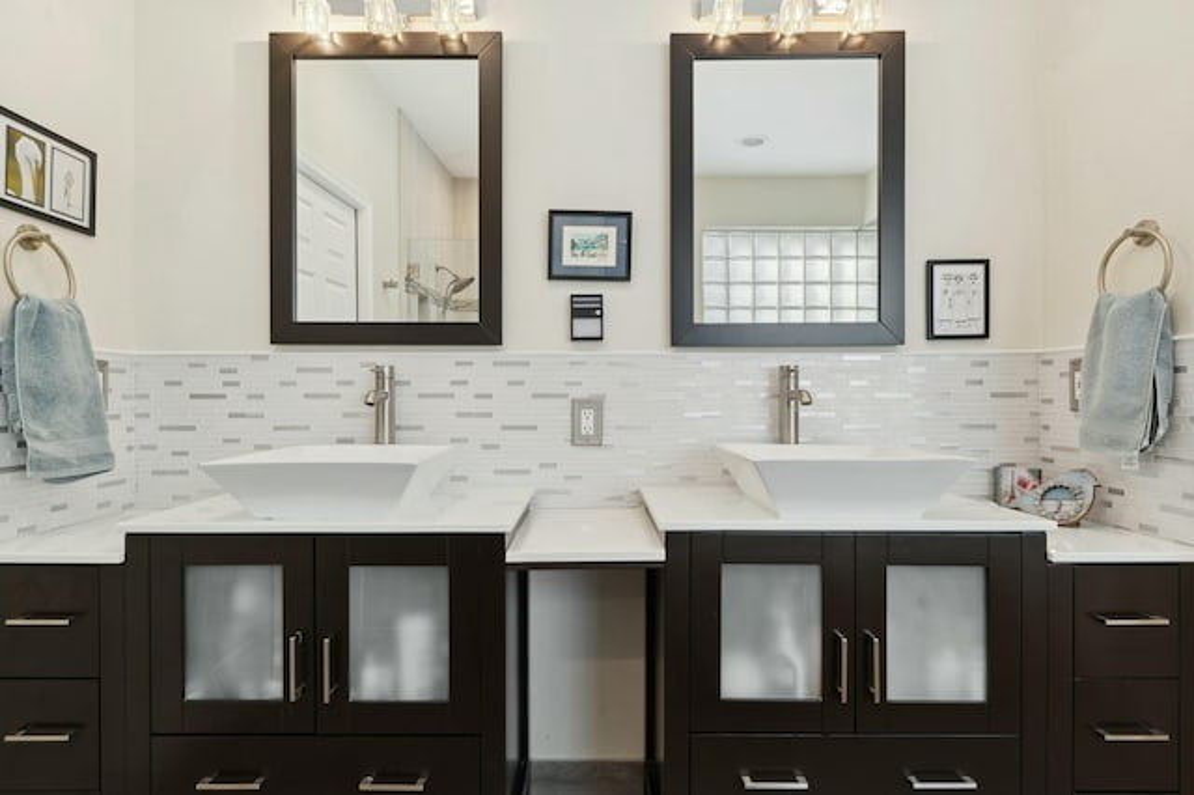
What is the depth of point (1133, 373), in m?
1.50
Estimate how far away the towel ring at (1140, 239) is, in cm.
154.4
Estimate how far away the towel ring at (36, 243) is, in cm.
153.3
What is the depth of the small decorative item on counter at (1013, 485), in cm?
184.1
